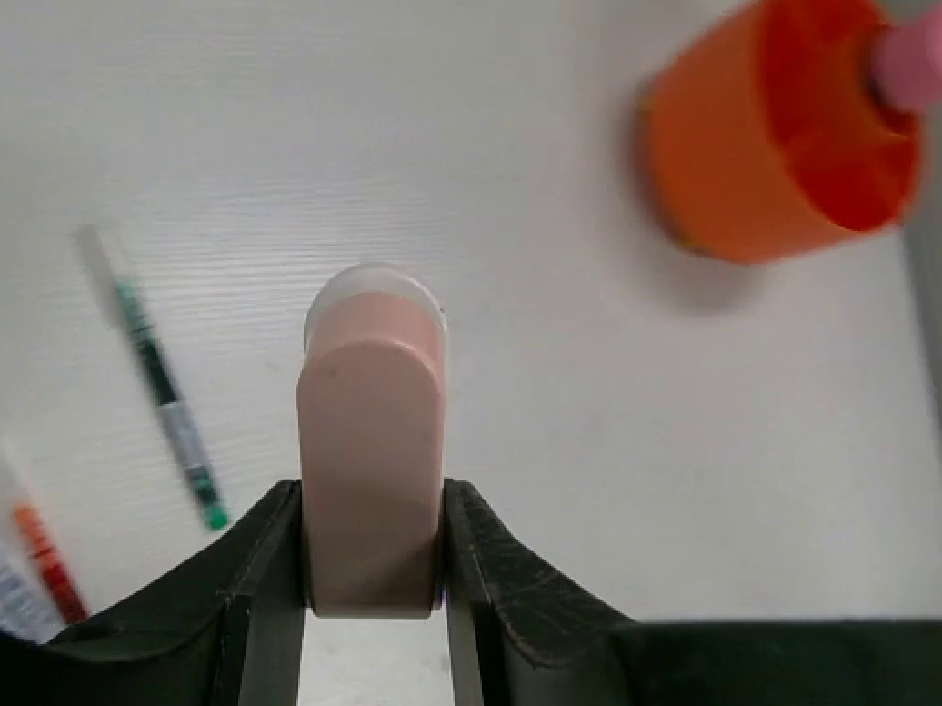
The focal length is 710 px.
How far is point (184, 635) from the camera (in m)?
0.069
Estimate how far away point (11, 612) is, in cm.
26.4
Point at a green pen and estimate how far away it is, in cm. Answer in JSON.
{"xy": [166, 399], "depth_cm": 30.7}
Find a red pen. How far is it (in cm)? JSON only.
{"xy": [35, 543], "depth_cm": 28.0}
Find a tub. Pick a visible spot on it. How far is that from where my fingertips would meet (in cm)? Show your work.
Where the fingertips would meet: at (379, 493), depth: about 14.9 cm
Tub: at (731, 151), depth: about 37.5 cm
Forward = object depth - fingertip depth = 37.5 - 14.9 = 22.6 cm
Right of the fingertips: about 17.8 cm
Down from the fingertips: about -15.6 cm
Total distance = sqrt(forward^2 + right^2 + down^2) = sqrt(22.6^2 + 17.8^2 + (-15.6)^2) = 32.7 cm
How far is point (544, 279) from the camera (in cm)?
40.6
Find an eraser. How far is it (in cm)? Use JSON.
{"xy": [375, 424], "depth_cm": 10.7}
